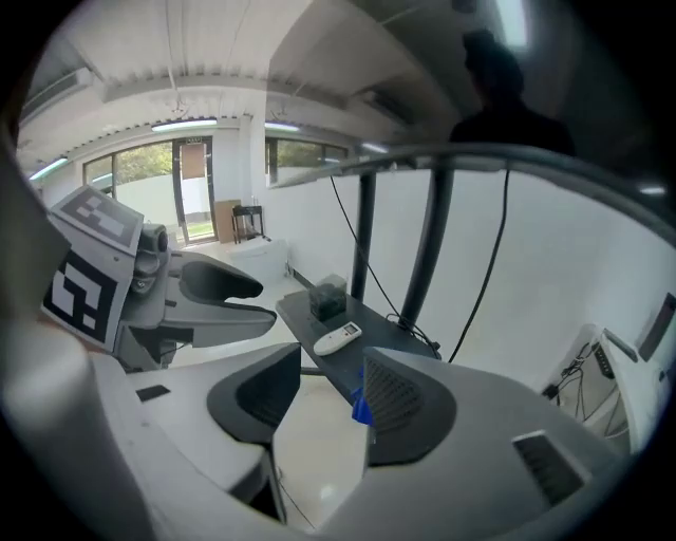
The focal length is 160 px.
Operator: Find a remote. Give the pixel, then the depth in metres.
Robot: [336, 339], 0.36m
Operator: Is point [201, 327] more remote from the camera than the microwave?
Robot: This photo doesn't show any microwave.
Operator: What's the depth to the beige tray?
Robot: This image doesn't seem to have a beige tray in it.
Operator: Order point [299, 303] and point [401, 285] by distance to the camera: which is closest?
Robot: Point [299, 303].
